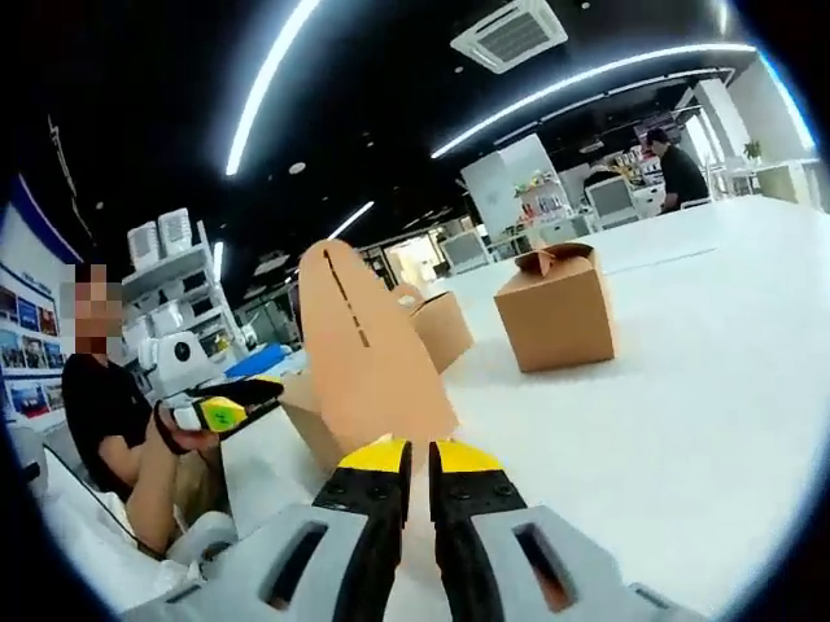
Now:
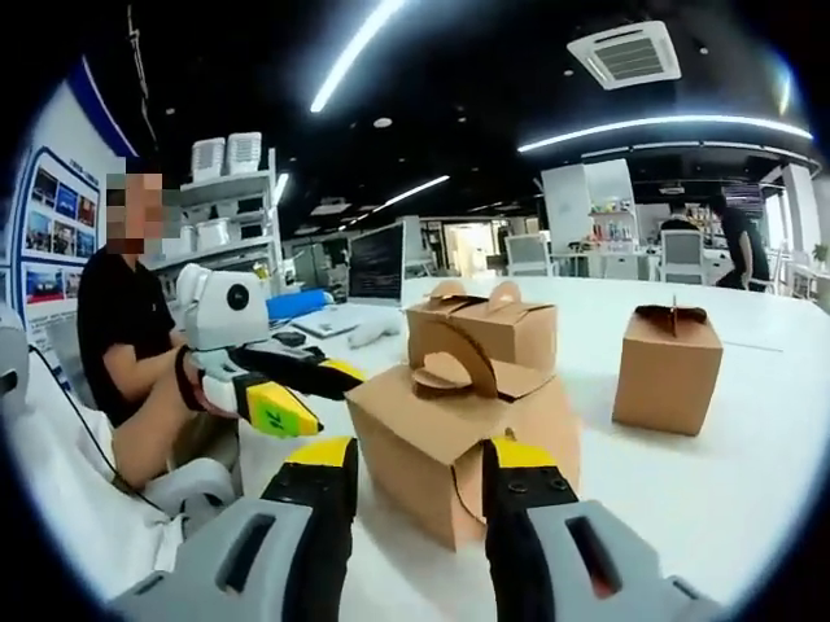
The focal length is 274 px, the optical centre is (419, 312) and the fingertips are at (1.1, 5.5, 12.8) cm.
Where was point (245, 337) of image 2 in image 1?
[196, 380]
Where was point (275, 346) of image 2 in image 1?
[220, 380]
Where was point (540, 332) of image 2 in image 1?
[441, 318]
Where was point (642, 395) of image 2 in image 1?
[536, 340]
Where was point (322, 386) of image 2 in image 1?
[259, 397]
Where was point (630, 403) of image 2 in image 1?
[529, 351]
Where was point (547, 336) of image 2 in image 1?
[452, 318]
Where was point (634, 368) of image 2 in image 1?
[515, 319]
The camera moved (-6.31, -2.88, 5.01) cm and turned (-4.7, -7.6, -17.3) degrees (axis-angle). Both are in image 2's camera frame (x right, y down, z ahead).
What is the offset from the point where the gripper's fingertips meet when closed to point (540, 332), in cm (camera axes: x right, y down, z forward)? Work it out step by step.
In image 1: (441, 318)
Lens distortion: too large to triangulate
Depth ~ 28.7 cm
Right of the camera ~ 13.5 cm
Down from the camera ~ 2.2 cm
Offset = (right, down, depth) - fingertips = (13.5, 2.2, 28.7) - (1.1, 5.5, 12.8) = (12.4, -3.3, 15.9) cm
Between the fingers? no
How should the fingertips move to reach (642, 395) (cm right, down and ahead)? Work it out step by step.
In image 1: (536, 340)
Lens distortion: too large to triangulate
Depth ~ 16.4 cm
Right of the camera ~ 18.6 cm
Down from the camera ~ 7.0 cm
Offset = (right, down, depth) - fingertips = (18.6, 7.0, 16.4) - (1.1, 5.5, 12.8) = (17.5, 1.5, 3.6) cm
Between the fingers? no
